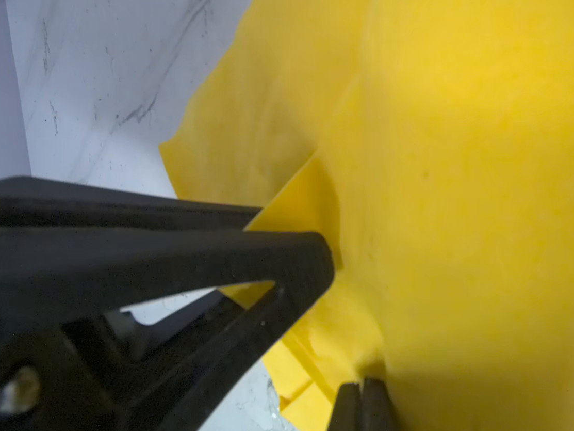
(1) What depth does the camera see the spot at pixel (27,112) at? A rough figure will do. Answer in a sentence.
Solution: The spot at pixel (27,112) is at a depth of 47 centimetres.
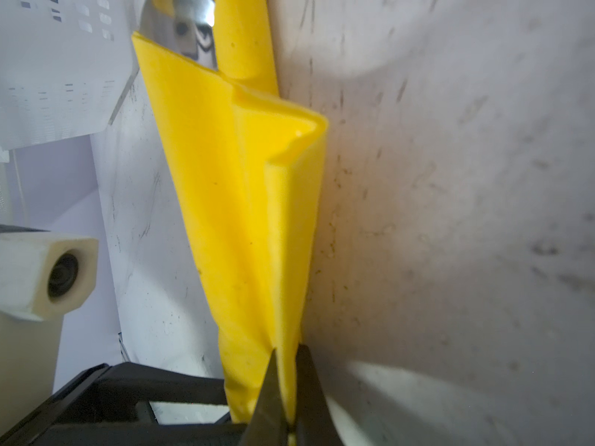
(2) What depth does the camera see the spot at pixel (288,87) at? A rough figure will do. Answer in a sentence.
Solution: The spot at pixel (288,87) is at a depth of 8 centimetres.
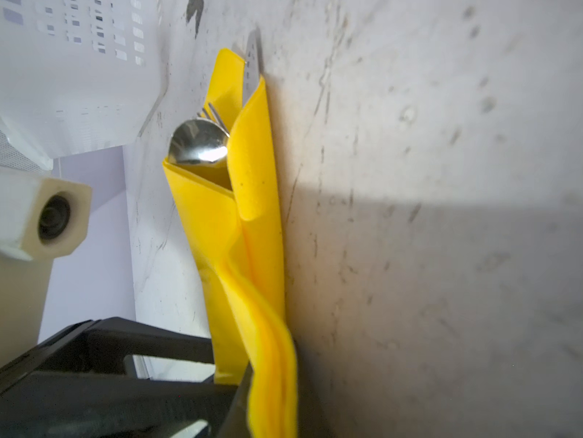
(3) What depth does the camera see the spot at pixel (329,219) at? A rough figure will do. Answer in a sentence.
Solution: The spot at pixel (329,219) is at a depth of 8 centimetres.
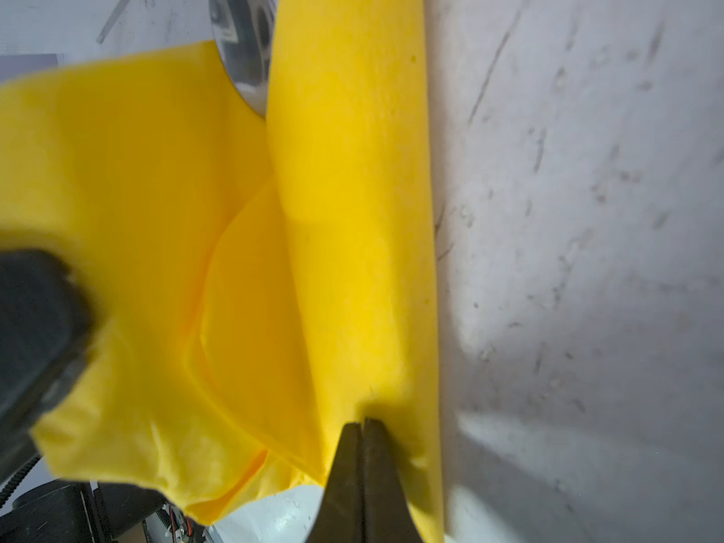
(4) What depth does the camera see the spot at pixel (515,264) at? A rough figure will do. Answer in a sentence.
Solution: The spot at pixel (515,264) is at a depth of 7 centimetres.
